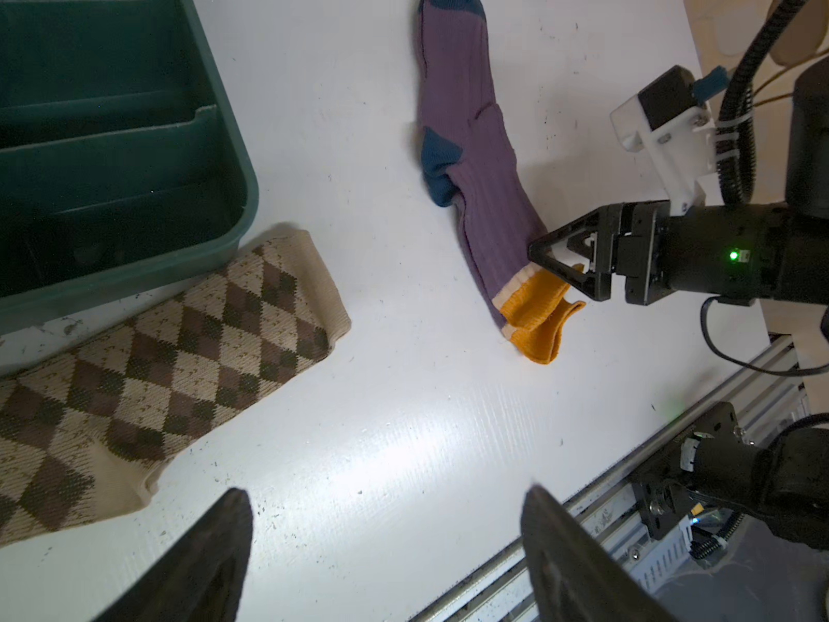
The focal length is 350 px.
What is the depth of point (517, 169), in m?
0.340
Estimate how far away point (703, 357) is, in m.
0.433
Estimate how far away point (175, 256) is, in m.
0.150
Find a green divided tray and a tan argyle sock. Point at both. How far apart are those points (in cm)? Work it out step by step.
Green divided tray: at (76, 186), depth ≈ 18.3 cm
Tan argyle sock: at (42, 452), depth ≈ 18.6 cm
Difference across the image ≈ 13.4 cm
Depth difference = 18.6 - 18.3 = 0.3 cm
Distance = sqrt(difference across the image^2 + depth difference^2) = sqrt(13.4^2 + 0.3^2) = 13.4 cm
